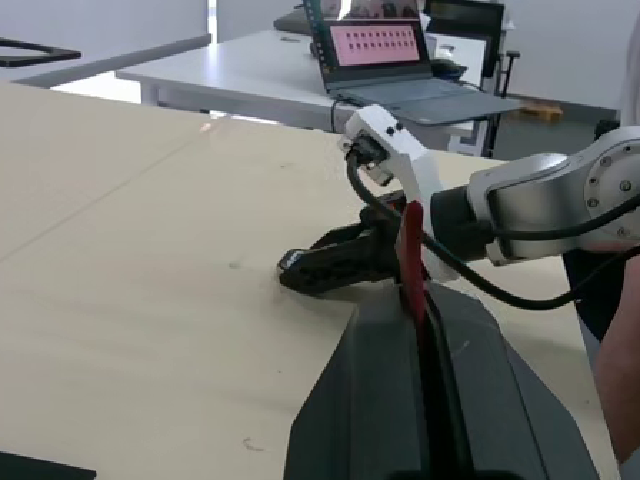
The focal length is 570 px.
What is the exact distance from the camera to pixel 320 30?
1.100 meters

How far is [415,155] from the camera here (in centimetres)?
34.3

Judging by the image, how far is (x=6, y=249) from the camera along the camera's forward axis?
0.412m

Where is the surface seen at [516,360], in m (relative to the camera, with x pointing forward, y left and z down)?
(0.071, -0.026, 0.016)

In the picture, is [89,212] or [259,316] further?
[89,212]

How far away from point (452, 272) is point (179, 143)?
405 mm

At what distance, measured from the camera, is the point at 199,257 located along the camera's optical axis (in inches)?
16.54

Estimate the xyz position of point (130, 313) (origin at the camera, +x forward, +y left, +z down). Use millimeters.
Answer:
(353, 115, 45)

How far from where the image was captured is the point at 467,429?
61mm

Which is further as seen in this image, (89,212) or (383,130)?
(89,212)

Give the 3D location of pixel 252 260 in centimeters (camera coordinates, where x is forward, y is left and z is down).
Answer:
(42.1, 5.0, 1.6)

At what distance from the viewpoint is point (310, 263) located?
37.7 cm

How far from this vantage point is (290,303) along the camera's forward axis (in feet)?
1.224

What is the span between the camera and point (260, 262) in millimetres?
420

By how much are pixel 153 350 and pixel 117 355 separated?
0.019 m

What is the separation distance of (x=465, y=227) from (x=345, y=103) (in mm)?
764

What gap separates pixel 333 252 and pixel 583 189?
158 millimetres

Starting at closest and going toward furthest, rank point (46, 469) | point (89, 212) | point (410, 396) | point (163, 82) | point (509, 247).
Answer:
point (410, 396) < point (46, 469) < point (509, 247) < point (89, 212) < point (163, 82)

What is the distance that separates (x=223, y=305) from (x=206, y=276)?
1.54 inches

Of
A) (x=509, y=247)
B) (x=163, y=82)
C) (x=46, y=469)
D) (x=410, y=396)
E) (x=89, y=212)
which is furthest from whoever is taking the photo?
(x=163, y=82)

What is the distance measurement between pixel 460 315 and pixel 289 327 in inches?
10.93

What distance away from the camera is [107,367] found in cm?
30.8

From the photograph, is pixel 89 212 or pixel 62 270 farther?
pixel 89 212
